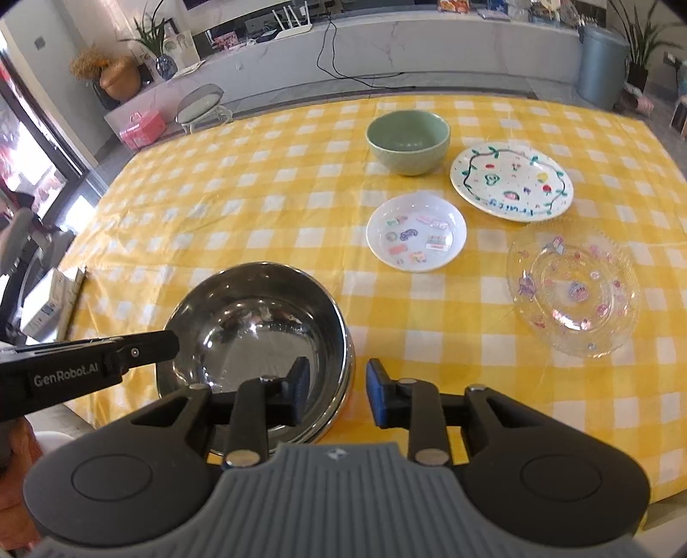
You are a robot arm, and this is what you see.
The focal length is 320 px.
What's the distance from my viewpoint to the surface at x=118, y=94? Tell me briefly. The surface at x=118, y=94 sits about 163.9 centimetres away.
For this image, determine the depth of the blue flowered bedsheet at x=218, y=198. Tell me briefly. This image doesn't seem to have a blue flowered bedsheet in it.
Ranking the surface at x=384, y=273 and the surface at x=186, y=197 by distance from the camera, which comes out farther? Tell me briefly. Probably the surface at x=186, y=197.
